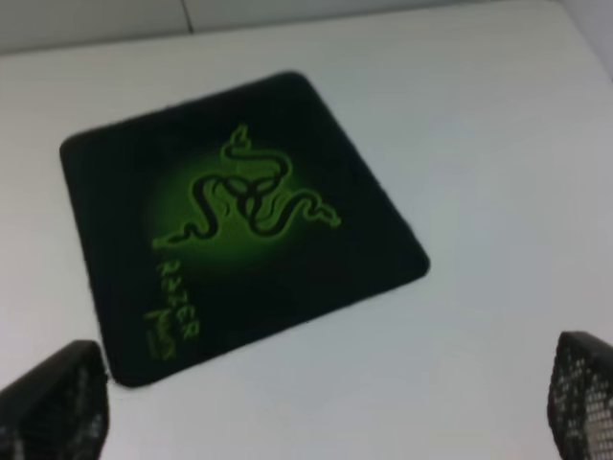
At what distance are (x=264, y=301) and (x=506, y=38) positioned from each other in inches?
15.34

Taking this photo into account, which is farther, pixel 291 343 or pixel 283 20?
pixel 283 20

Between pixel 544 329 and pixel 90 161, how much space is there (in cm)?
41.1

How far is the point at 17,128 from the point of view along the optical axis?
575mm

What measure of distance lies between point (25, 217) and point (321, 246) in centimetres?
25.9

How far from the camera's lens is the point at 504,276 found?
0.443 metres

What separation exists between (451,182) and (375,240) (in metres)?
0.091

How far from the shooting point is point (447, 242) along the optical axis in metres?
0.463

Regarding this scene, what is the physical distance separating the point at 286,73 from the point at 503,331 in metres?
0.336

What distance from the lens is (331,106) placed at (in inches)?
22.27

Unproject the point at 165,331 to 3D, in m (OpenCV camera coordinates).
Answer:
(-0.106, 0.074, 0.431)

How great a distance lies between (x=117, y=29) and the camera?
631 mm

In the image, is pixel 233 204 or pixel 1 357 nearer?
pixel 1 357

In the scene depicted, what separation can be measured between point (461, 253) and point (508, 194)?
7.5 centimetres

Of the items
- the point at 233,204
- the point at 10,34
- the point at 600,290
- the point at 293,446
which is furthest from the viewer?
the point at 10,34

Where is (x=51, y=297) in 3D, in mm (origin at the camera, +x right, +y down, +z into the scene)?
(-200, 52, 458)

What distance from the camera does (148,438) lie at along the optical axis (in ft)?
1.271

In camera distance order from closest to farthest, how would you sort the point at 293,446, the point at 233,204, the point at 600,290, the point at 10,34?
the point at 293,446 → the point at 600,290 → the point at 233,204 → the point at 10,34

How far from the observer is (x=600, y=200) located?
48.1 cm

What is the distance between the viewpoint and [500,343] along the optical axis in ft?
1.351

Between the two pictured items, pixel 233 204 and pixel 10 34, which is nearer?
pixel 233 204

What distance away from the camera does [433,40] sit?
2.028 feet

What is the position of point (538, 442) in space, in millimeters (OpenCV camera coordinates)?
(145, 134, 372)
